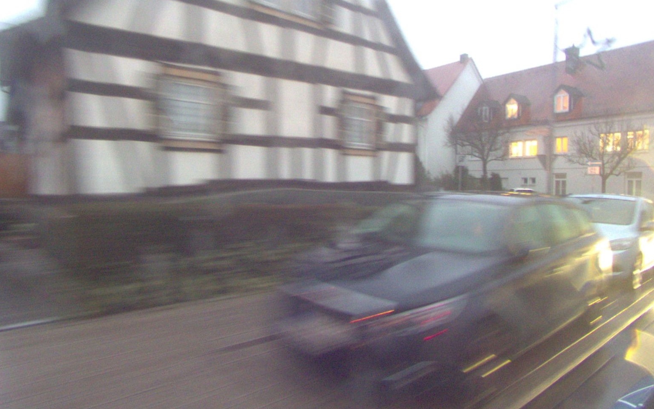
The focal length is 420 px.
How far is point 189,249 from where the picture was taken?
5018 millimetres

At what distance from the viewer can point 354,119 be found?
10023mm

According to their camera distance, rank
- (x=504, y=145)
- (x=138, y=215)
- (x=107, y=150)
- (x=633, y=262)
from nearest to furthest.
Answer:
1. (x=138, y=215)
2. (x=107, y=150)
3. (x=633, y=262)
4. (x=504, y=145)

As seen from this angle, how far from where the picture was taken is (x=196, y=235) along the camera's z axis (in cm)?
507

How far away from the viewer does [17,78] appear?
7.92 metres

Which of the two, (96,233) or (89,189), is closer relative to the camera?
(96,233)

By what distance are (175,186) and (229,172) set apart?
1046 mm

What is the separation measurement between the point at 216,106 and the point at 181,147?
3.24 feet

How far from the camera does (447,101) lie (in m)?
39.0

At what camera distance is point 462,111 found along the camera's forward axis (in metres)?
40.0

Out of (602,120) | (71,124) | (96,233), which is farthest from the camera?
(602,120)

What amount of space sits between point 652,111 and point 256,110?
29578mm

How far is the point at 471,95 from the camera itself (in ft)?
133

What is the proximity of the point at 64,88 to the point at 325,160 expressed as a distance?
5.10 m

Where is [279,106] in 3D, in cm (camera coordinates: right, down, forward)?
(-97, -189, 831)

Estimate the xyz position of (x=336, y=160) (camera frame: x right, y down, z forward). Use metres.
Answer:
(0.20, -0.94, 9.39)

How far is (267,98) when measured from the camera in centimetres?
812

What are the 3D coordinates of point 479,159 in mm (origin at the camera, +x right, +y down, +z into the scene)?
(13199, -3783, 37712)

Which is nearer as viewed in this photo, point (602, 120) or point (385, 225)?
point (385, 225)

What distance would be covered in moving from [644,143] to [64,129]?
98.2 feet

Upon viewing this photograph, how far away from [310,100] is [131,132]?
3.73 meters

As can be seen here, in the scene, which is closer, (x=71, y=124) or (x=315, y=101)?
(x=71, y=124)

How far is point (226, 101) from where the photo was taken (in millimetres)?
7477
